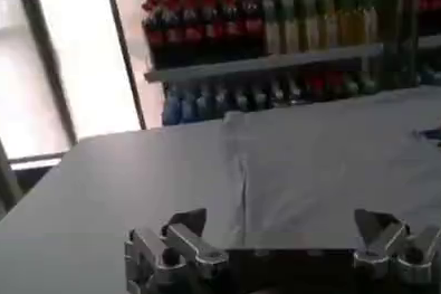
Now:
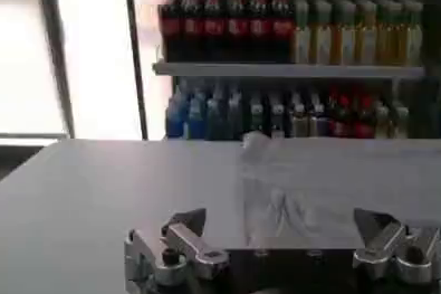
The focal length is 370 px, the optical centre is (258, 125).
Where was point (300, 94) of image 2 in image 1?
[279, 82]
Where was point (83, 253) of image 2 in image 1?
[124, 196]
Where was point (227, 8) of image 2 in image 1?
[202, 15]
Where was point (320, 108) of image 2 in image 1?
[298, 92]
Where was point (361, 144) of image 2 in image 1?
[314, 107]
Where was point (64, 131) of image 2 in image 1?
[68, 148]
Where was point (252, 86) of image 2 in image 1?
[236, 82]
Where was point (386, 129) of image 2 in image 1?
hidden
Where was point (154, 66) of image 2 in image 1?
[146, 75]
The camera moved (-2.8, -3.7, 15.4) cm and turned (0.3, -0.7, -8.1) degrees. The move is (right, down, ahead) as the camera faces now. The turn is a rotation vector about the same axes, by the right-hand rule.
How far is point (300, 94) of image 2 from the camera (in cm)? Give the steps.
In image 1: (279, 82)
Lens distortion: small
Corrected for the turn = (279, 82) rotated by (-0.3, 0.7, 8.1) degrees = (289, 88)
Parallax in x = 289 − 300 = -11 px
Pixels from centre = 289 − 258 = 31 px
Depth = (focal length × move right − pixels from centre × move ahead) ÷ parallax = (370 × (-2.8) − 31 × 15.4) ÷ (-11) = (-1036 − 477.4) ÷ (-11) = -1513.4 ÷ (-11) = 137.6 cm
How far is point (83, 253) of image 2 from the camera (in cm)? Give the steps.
In image 1: (124, 196)
Lens distortion: small
Corrected for the turn = (124, 196) rotated by (-0.3, 0.7, 8.1) degrees = (120, 178)
Parallax in y = 178 − 253 = -75 px
Pixels from centre = 178 − 125 = 53 px
Depth = (focal length × move down − pixels from centre × move ahead) ÷ parallax = (370 × (-3.7) − 53 × 15.4) ÷ (-75) = (-1369 − 816.2) ÷ (-75) = -2185.2 ÷ (-75) = 29.1 cm
